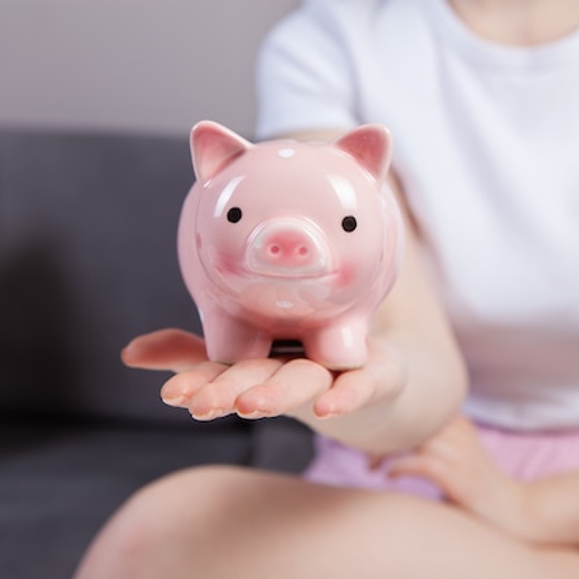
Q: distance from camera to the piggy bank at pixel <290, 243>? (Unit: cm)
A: The piggy bank at pixel <290, 243> appears at a camera distance of 62.2 cm.
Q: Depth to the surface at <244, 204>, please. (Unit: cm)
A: The surface at <244, 204> has a depth from the camera of 63.4 cm.
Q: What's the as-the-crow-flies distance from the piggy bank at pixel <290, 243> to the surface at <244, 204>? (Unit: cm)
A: distance from the piggy bank at pixel <290, 243> to the surface at <244, 204> is roughly 2.7 cm
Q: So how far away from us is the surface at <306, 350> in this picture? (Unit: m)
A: From the lens, the surface at <306, 350> is about 0.685 m away.
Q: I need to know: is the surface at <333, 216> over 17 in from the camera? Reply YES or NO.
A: YES
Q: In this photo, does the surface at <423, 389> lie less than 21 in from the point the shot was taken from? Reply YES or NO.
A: NO
